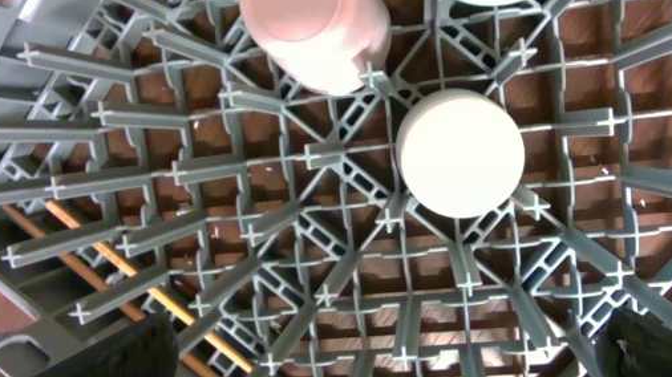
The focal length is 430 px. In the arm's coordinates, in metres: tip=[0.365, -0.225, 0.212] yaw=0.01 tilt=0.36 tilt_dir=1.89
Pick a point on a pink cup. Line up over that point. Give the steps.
Pink cup: pixel (314, 13)
Spot straight below the gripper: (416, 215)
Offset right in the image: about -0.043 m
Offset up in the image: about 0.105 m
Image right, in the arm's axes = (cos(yaw), sin(yaw)) = (cos(0.01), sin(0.01)) = (1.000, 0.010)
Image up, in the arm's axes = (-sin(yaw), cos(yaw)) = (-0.010, 1.000)
Move = offset right * image right + offset up * image up = -0.043 * (1.000, 0.010) + 0.105 * (-0.010, 1.000) = (-0.044, 0.105) m
Goal = tip + move = (0.365, -0.225) + (-0.044, 0.105) = (0.321, -0.120) m
Distance to move = sqrt((-0.044)^2 + 0.105^2) = 0.114 m
Already lined up (within 0.02 m)? 0.114 >= 0.02, so no
